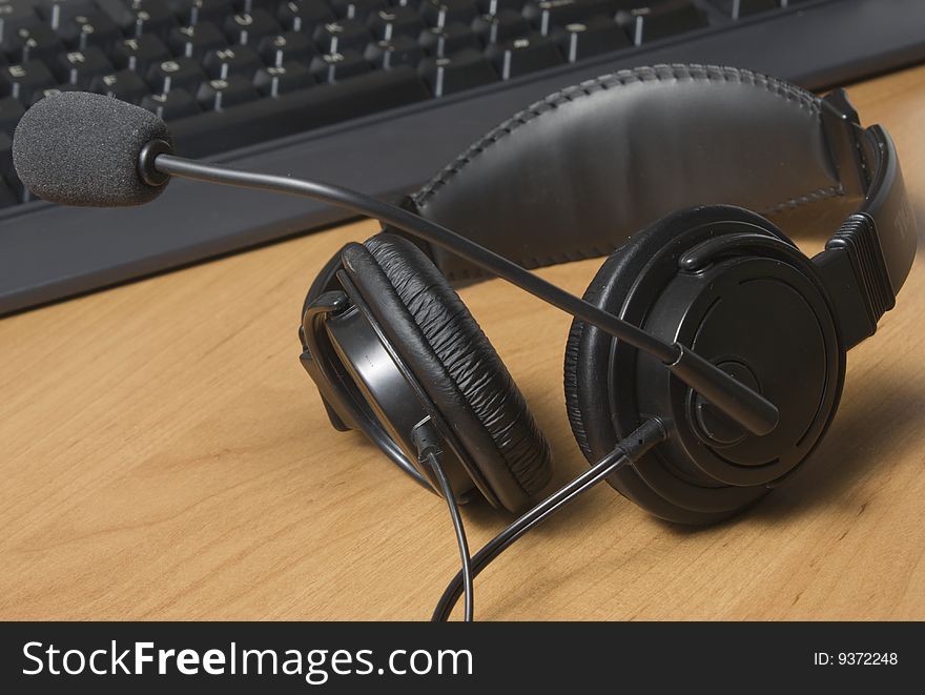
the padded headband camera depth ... 22.5 in.
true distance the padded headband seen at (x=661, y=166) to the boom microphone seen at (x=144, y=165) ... 8.3 in.
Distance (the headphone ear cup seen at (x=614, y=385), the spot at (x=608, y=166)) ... 5.8 in.
